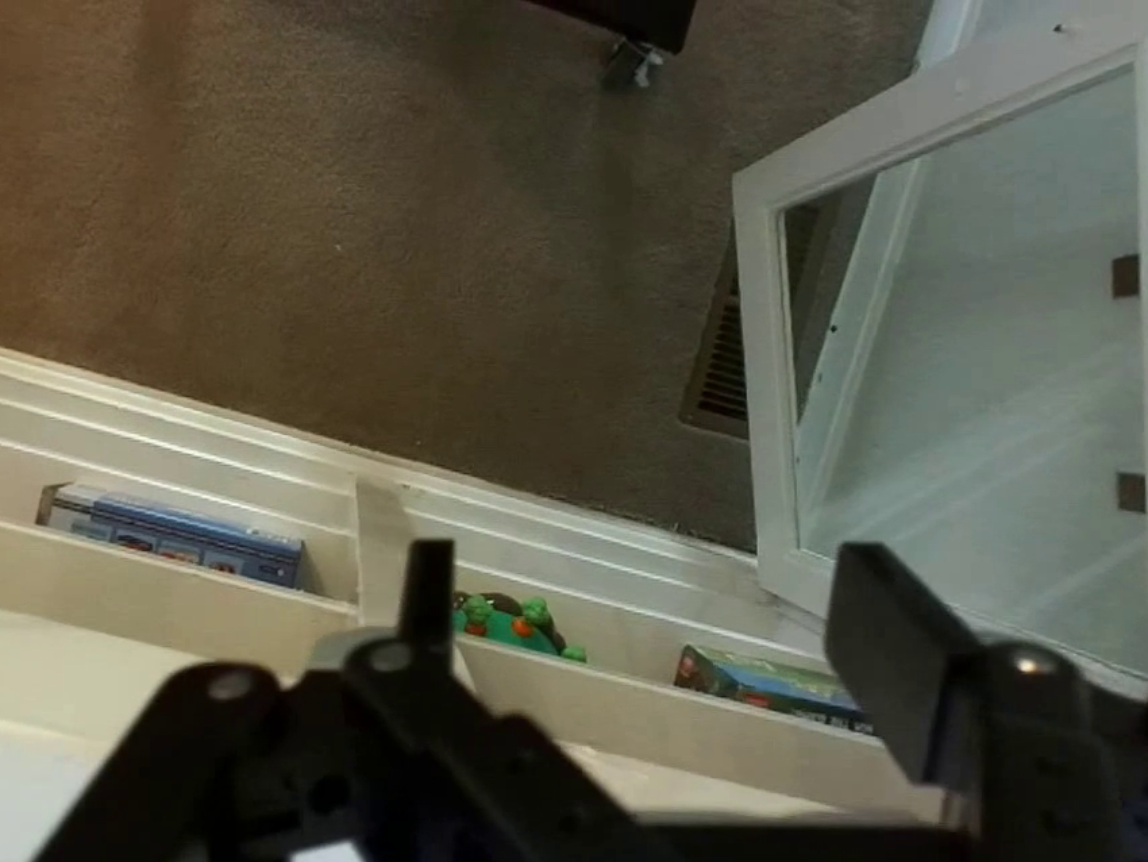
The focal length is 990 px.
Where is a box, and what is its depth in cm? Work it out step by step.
Location: (101, 515)
Edge pixels: (40, 499), (300, 564)
Apparent span = sqrt((300 - 40)^2 + (564 - 499)^2) = 268 px
Real span ≈ 20.2 cm
Depth = focal length * real span / apparent span = 990 * 20.2 / 268 = 74.6 cm
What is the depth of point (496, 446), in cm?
125.0
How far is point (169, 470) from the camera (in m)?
1.088
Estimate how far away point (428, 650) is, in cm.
12.6
